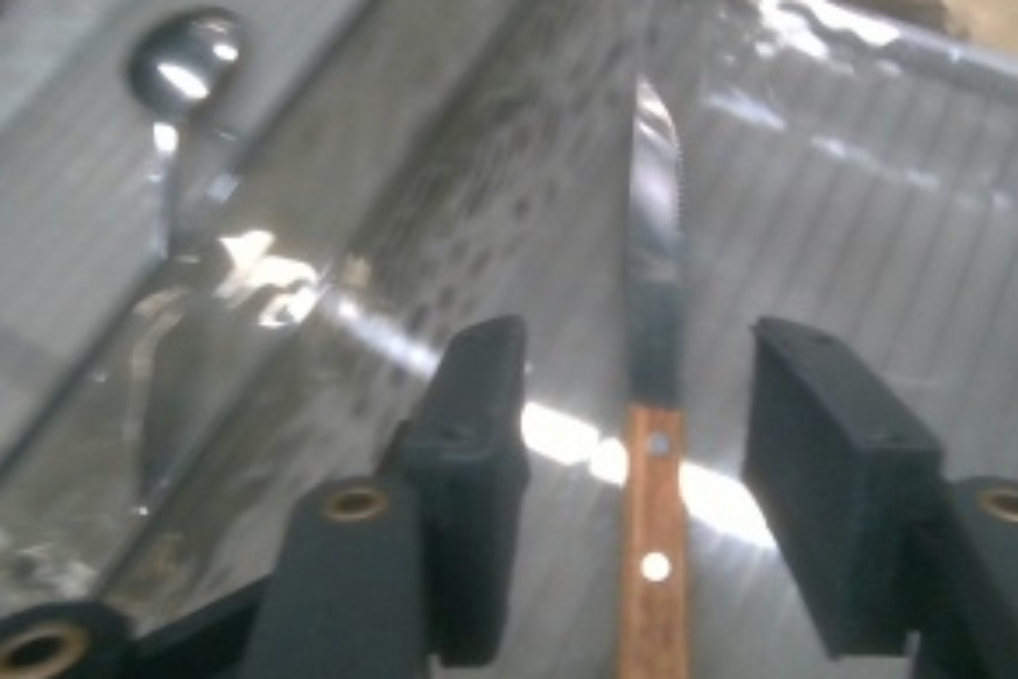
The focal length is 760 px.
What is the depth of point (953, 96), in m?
0.232
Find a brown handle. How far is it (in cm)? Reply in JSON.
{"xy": [655, 519], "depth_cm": 17.2}
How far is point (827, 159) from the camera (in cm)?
22.6
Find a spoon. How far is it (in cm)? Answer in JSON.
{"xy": [187, 54], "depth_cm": 25.2}
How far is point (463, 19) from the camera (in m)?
0.189
